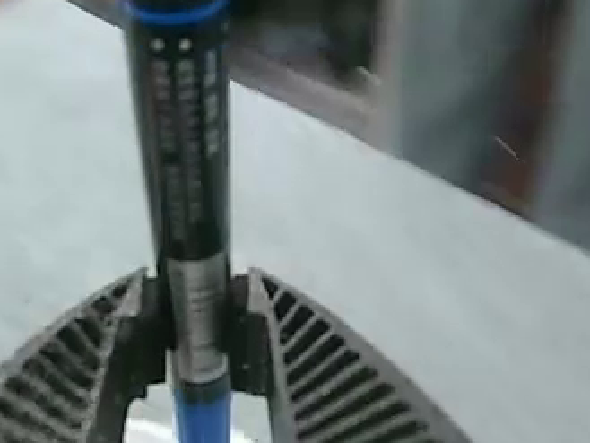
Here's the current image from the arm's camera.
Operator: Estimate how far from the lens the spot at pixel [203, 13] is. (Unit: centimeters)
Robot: 8.5 cm or so.
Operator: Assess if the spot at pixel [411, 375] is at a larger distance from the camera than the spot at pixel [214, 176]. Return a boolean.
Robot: true
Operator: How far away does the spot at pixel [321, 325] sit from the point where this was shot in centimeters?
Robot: Maybe 11.5 cm.
